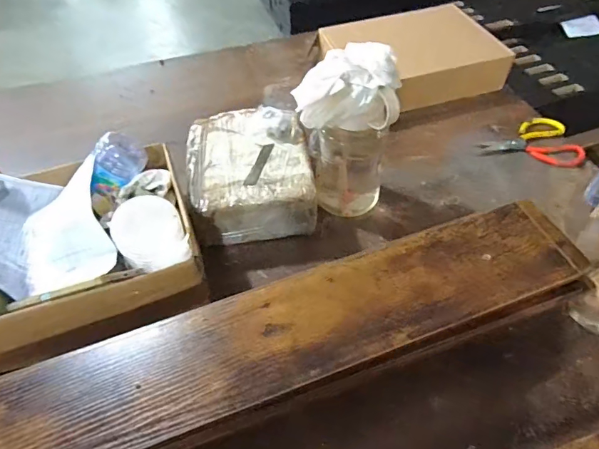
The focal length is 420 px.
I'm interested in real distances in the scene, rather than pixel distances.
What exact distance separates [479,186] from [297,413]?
517 millimetres

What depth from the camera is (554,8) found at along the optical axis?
1935mm

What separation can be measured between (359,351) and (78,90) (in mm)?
883

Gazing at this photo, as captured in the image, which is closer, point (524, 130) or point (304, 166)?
point (304, 166)

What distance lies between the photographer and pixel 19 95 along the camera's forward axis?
988 mm

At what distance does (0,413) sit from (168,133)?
590 millimetres

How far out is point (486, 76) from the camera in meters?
0.90

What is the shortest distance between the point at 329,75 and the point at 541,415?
1.675 ft

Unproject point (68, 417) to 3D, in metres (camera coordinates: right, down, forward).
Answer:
(-0.230, 0.193, 0.416)

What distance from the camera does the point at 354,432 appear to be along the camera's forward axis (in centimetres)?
51.5

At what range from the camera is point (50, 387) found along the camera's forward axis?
0.44 meters

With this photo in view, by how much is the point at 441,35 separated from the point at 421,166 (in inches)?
13.66

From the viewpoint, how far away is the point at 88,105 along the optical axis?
934 millimetres

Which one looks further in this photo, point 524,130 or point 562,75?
point 562,75

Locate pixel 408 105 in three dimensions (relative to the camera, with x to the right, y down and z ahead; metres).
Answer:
(0.229, -0.248, 0.873)

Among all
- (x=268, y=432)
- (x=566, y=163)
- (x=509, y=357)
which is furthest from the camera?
(x=566, y=163)

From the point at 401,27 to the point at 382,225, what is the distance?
0.52 meters

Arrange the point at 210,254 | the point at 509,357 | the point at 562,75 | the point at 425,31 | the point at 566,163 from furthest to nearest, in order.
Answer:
the point at 562,75 > the point at 425,31 > the point at 566,163 > the point at 210,254 > the point at 509,357

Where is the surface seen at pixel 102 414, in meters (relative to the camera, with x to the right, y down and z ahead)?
(-0.196, 0.190, 0.416)

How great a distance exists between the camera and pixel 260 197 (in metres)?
0.64

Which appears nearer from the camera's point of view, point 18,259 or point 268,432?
point 268,432

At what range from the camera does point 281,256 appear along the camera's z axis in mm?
689

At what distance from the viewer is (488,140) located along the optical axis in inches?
32.67
